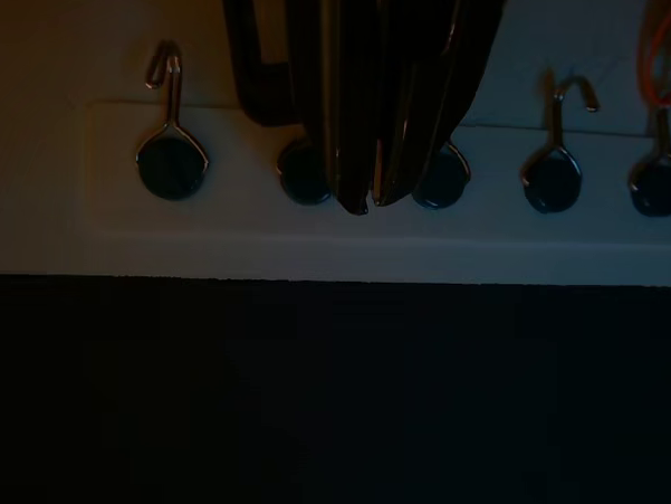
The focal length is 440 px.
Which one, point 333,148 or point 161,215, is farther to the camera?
point 161,215

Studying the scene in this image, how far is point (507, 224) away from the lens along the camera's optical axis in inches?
5.83

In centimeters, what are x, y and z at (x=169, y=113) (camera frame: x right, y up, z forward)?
(-4.9, 4.1, 13.0)

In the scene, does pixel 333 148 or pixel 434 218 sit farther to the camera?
pixel 434 218

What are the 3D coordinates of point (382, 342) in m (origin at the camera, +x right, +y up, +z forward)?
(0.016, -0.031, 0.150)

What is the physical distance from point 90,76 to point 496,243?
135mm

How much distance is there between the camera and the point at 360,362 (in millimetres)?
150

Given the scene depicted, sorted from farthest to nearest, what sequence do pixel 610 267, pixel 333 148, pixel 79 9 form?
pixel 610 267 > pixel 79 9 > pixel 333 148

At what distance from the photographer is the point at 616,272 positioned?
156 mm

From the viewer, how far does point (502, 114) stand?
0.144 metres

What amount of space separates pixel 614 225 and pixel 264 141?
0.401 ft

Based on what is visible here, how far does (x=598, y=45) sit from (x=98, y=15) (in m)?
0.155

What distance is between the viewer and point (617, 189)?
0.152 metres

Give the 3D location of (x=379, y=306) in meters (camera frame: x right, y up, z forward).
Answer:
(0.014, -0.018, 0.147)

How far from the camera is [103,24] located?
0.413ft

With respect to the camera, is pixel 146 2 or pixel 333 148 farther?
pixel 146 2

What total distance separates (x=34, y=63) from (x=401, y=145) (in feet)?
0.370

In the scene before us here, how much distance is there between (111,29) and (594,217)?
164 mm

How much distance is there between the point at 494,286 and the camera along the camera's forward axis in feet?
0.494

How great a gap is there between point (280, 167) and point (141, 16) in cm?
5.8

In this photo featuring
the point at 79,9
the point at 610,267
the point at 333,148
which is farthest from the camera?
the point at 610,267

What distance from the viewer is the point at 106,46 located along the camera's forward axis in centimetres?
12.7

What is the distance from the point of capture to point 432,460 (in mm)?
159
